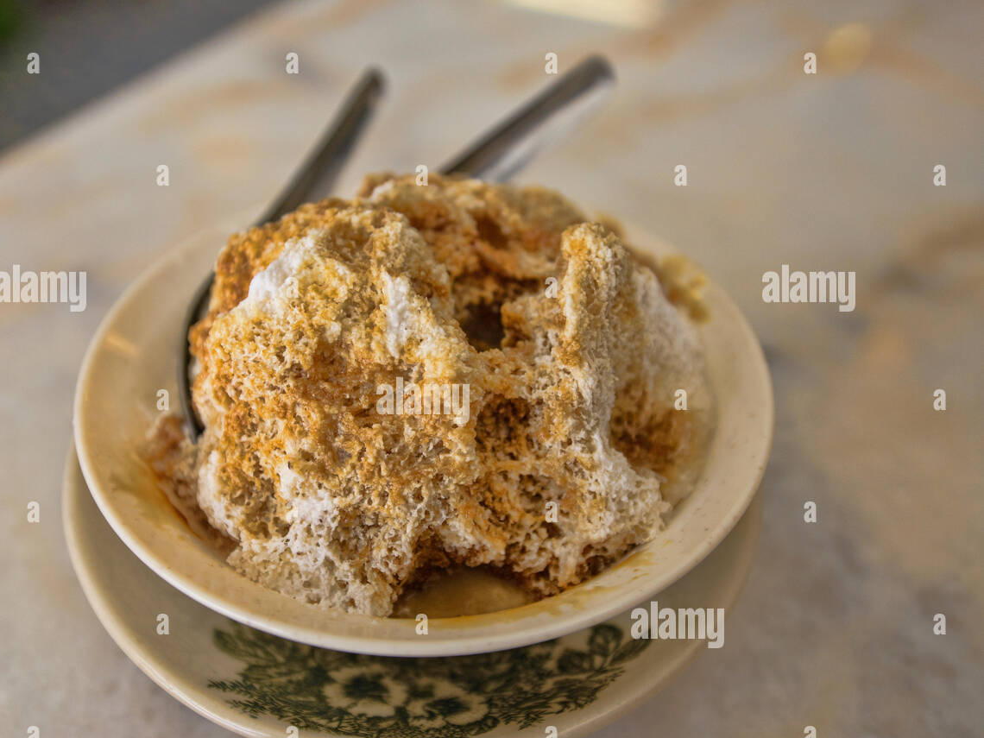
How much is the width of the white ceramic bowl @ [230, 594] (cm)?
13
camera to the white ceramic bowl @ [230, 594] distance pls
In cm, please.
25
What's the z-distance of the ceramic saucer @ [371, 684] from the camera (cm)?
28
